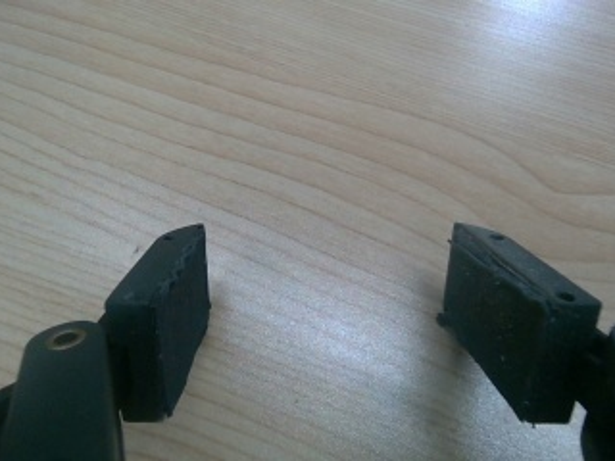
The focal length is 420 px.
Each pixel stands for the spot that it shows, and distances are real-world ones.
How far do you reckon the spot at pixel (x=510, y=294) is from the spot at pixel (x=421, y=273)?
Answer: Around 44 mm, point to point.
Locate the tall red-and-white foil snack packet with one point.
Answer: There isn't a tall red-and-white foil snack packet in this view.
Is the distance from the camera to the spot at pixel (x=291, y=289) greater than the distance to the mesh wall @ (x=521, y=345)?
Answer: This photo doesn't show any mesh wall.
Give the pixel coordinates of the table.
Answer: (x=344, y=123)
